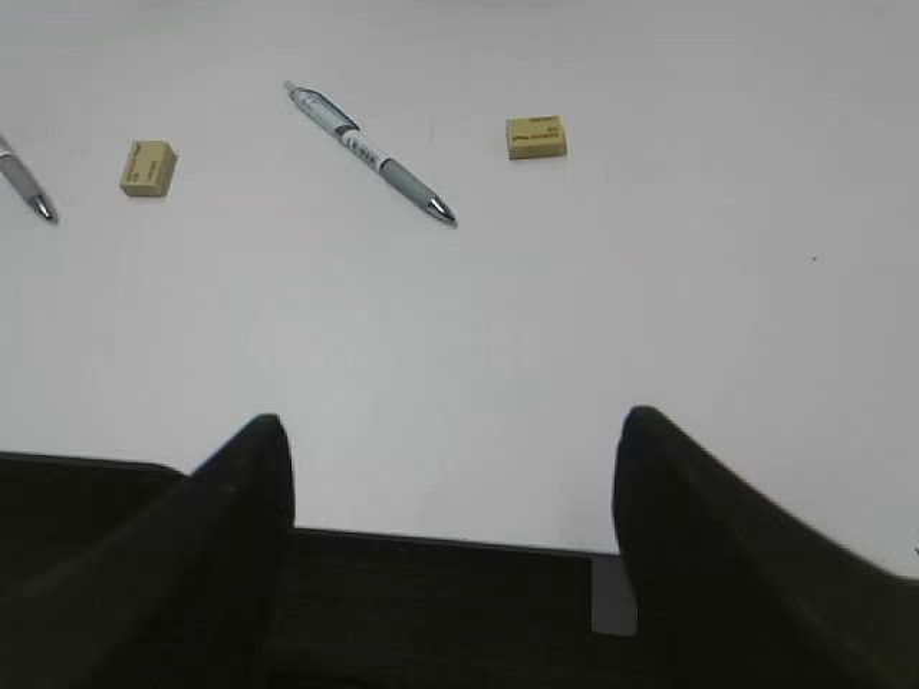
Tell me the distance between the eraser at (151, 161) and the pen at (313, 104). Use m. It's about 0.099 m.
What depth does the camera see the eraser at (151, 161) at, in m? That's 0.409 m.
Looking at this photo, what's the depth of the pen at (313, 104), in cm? Roughly 42.7 cm.
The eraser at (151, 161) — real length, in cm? That's around 3.5 cm.
